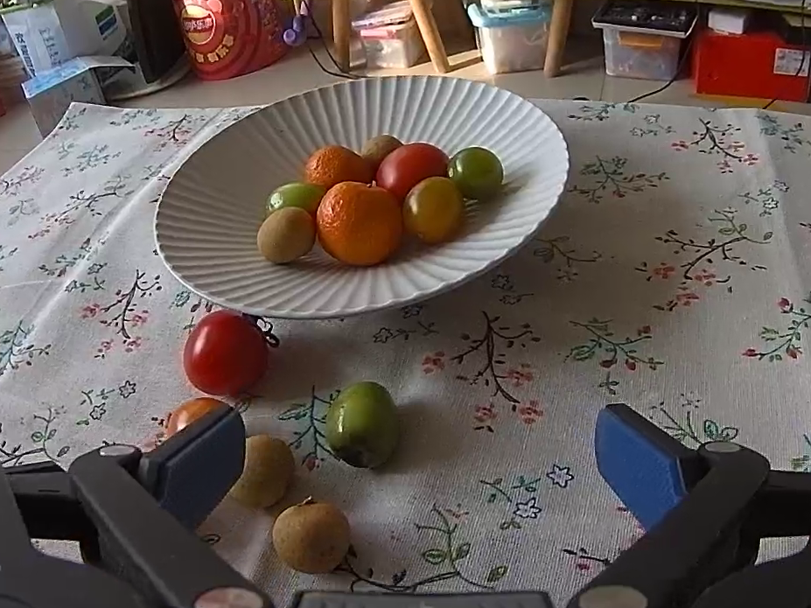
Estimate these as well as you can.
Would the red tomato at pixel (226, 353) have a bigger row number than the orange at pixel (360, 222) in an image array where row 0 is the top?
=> yes
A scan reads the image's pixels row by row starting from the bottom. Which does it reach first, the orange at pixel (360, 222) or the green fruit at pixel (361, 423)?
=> the green fruit
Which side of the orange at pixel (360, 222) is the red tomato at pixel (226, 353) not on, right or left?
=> right
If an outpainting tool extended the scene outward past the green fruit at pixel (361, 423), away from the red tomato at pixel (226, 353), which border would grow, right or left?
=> right
